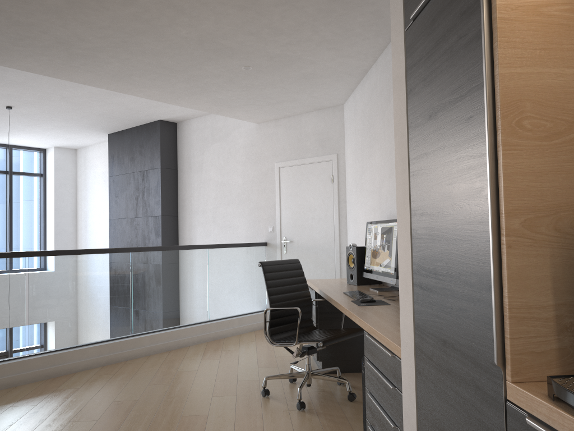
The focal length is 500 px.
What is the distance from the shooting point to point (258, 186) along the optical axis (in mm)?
6697

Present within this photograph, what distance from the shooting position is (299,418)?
3.22 meters

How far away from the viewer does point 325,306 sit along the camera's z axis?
4.25 metres

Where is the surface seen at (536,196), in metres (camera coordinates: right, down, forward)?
(0.56, -0.04, 1.12)

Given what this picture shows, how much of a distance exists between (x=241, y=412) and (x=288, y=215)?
3.28m

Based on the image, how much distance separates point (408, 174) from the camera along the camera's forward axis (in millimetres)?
1751

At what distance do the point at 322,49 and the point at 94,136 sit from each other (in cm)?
598

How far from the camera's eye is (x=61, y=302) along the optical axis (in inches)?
177

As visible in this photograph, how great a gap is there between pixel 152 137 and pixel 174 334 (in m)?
3.59

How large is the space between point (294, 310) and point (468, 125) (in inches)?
109

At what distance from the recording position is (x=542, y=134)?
113cm

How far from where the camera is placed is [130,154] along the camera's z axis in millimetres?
8134

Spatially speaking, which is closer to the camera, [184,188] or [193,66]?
[193,66]

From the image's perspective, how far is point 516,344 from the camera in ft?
3.63

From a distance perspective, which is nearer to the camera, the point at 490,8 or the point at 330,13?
the point at 490,8

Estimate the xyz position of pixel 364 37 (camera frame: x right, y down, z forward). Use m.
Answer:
(0.60, -1.37, 3.84)

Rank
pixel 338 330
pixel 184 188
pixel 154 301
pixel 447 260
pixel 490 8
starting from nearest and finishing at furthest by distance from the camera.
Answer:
pixel 490 8
pixel 447 260
pixel 338 330
pixel 154 301
pixel 184 188

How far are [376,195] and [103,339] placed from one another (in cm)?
293

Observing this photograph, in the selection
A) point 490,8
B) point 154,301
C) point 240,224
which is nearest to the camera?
point 490,8

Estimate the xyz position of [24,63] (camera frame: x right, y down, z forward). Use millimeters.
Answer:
(-2231, -1296, 4233)

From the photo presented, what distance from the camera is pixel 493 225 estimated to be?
114 cm

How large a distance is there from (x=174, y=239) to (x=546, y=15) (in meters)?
7.05

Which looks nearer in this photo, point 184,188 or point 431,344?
point 431,344
